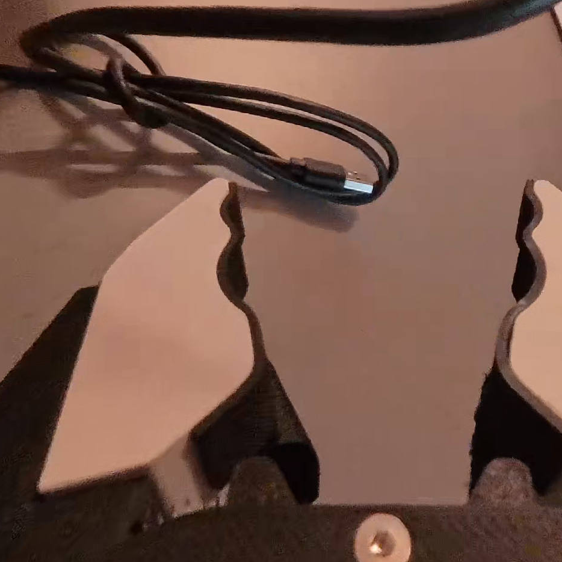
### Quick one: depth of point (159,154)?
18.9 centimeters.

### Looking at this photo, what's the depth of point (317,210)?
It's 21.2 centimeters away.

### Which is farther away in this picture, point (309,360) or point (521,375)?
Farther: point (309,360)

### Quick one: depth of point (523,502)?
Its depth is about 5.6 centimeters.

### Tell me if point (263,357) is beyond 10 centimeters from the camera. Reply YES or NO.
NO

